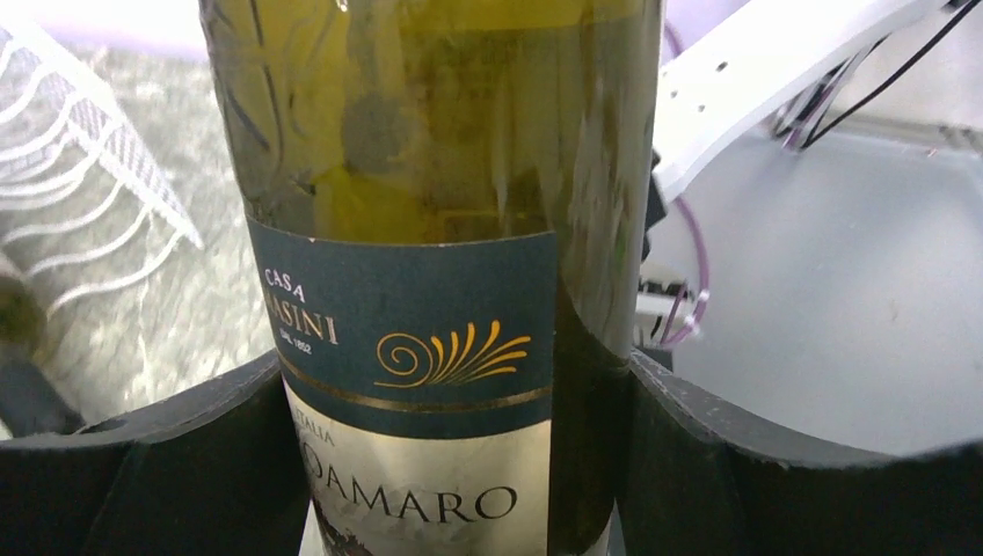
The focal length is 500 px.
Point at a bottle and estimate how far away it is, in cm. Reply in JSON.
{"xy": [438, 121], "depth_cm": 5.9}
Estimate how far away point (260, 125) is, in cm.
6.6
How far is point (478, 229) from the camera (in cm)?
6.5
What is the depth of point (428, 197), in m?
0.063
